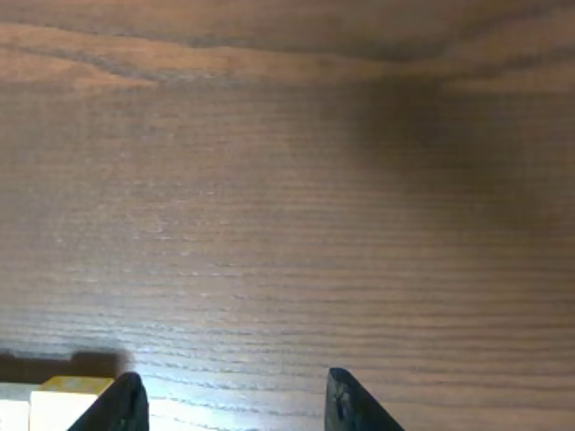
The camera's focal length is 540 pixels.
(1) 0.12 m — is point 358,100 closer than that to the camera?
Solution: no
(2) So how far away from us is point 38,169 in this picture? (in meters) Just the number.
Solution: 0.257
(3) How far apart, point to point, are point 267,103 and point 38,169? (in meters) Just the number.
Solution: 0.119
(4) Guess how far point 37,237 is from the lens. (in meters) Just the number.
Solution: 0.255
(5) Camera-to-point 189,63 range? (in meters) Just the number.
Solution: 0.264
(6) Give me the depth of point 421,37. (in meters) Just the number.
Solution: 0.270
